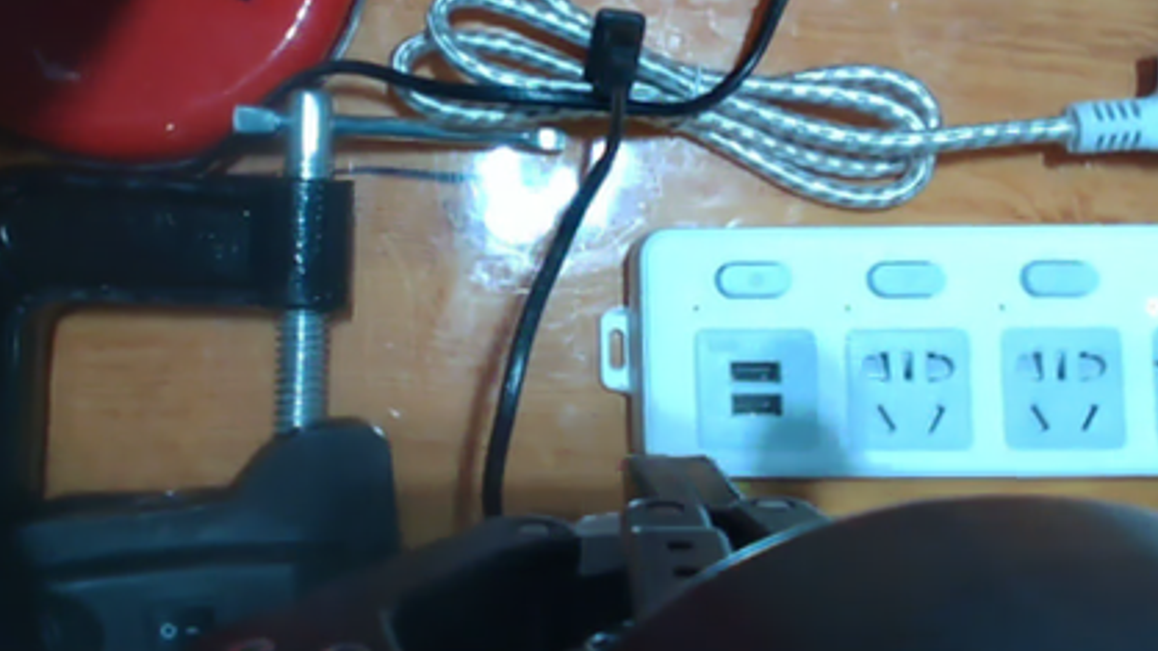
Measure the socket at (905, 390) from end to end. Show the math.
True size ≈ 3.3 cm
Opposite edges: (849, 390), (971, 390)
Size in the image = 971 − 849 = 122 px
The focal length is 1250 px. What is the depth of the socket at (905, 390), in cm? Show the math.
Distance from the camera = focal length × true size / size in the image = 1250 × 3.3 / 122 = 33.8 cm
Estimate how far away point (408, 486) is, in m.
0.380
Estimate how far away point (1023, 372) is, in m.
0.350
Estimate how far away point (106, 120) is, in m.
0.367
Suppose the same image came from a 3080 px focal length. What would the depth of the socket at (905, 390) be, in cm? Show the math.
Distance from the camera = focal length × true size / size in the image = 3080 × 3.3 / 122 = 83.3 cm
